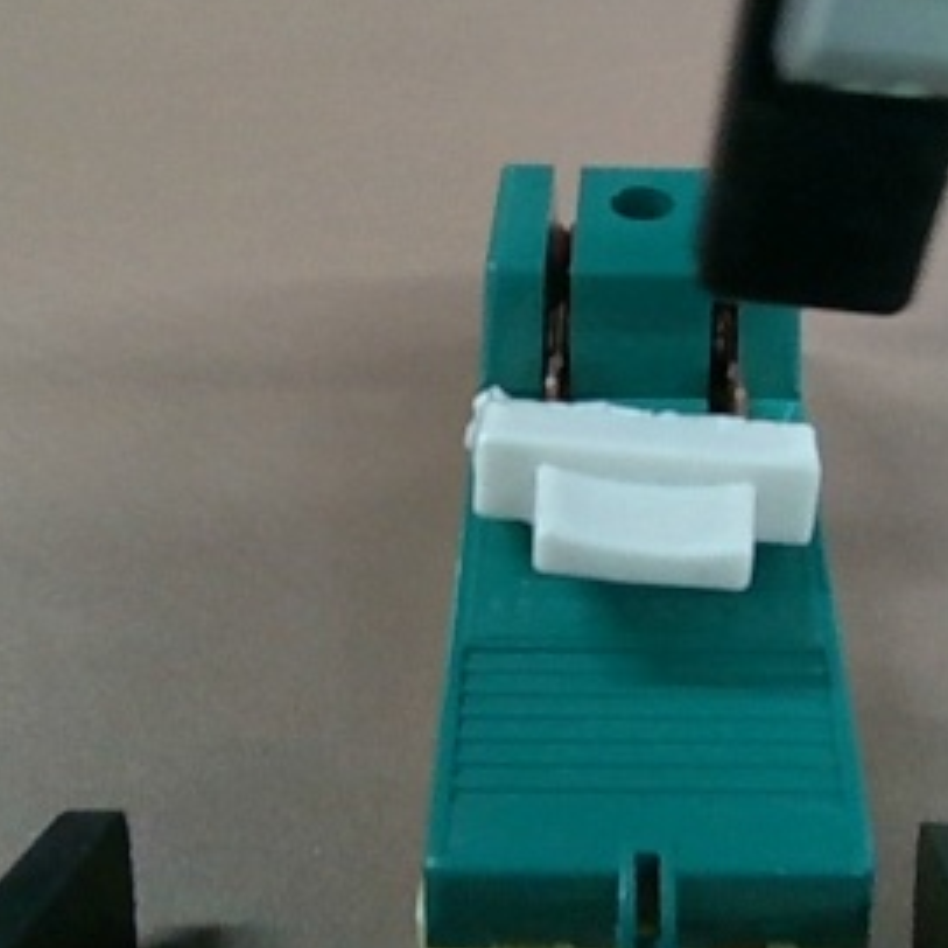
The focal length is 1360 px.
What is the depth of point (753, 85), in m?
0.120
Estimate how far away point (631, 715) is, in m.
0.138
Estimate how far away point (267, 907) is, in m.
0.153
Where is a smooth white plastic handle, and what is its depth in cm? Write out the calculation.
Position in the image: (645, 491)
Edges: (472, 478), (813, 514)
Apparent span = √((813 − 472)² + (514 − 478)²) = 343 px
Actual span ≈ 3.7 cm
Distance from the camera = focal length × actual span / apparent span = 1360 × 3.7 / 343 = 14.7 cm
